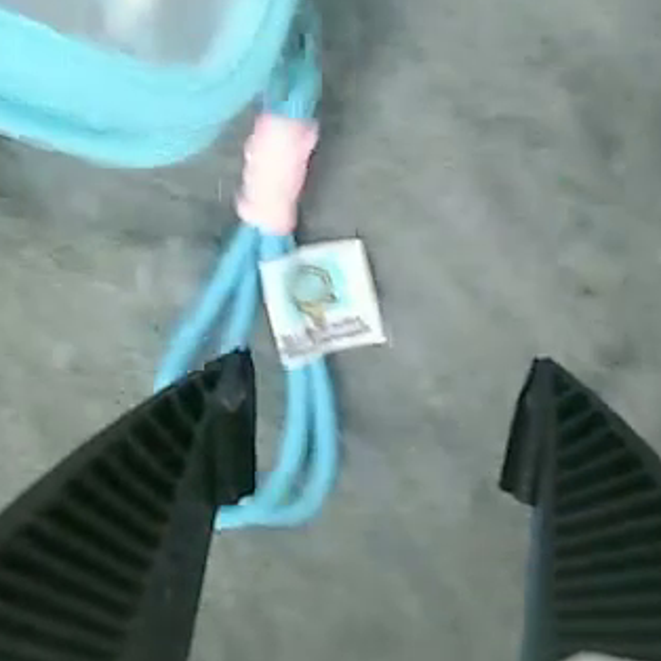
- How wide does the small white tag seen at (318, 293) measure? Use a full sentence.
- The real-world width of the small white tag seen at (318, 293) is close to 2.9 centimeters.
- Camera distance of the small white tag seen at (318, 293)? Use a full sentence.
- From the viewpoint of this photo, the small white tag seen at (318, 293) is 25.1 centimeters away.
